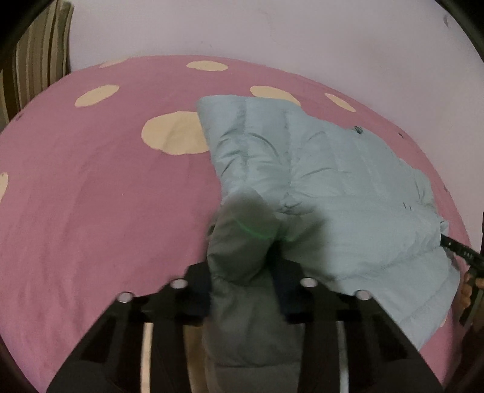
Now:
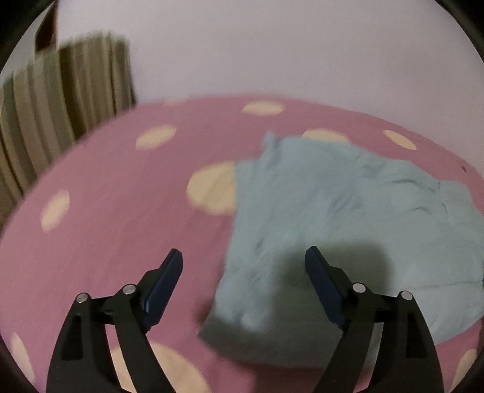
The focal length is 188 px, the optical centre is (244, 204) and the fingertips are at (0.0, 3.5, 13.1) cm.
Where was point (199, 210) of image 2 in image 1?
[159, 156]
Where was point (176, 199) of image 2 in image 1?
[131, 146]
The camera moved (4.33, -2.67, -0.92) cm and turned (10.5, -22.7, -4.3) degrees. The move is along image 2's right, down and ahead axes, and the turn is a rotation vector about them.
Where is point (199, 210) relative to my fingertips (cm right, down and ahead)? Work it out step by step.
Match in image 1: (159, 156)
Lens distortion: too large to triangulate
Depth ≈ 21.5 cm
Right of the camera = (x − centre x) × depth / focal length = (199 − 244) × 21.5 / 188 = -5.1 cm
Down from the camera = (y − centre y) × depth / focal length = (210 − 204) × 21.5 / 188 = 0.7 cm
From the fingertips = (right, down, depth) − fingertips = (-5.1, 0.7, 21.5) − (0.0, 3.5, 13.1) = (-5.1, -2.8, 8.4) cm
If I closed now, would that point be between the fingertips? no
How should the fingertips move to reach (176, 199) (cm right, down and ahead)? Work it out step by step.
Match in image 1: (131, 146)
Lens distortion: too large to triangulate
Depth ≈ 22.9 cm
Right of the camera ≈ -8.7 cm
Down from the camera ≈ -0.7 cm
From the fingertips = (right, down, depth) − fingertips = (-8.7, -0.7, 22.9) − (0.0, 3.5, 13.1) = (-8.7, -4.2, 9.8) cm
If I closed now, would that point be between the fingertips? no
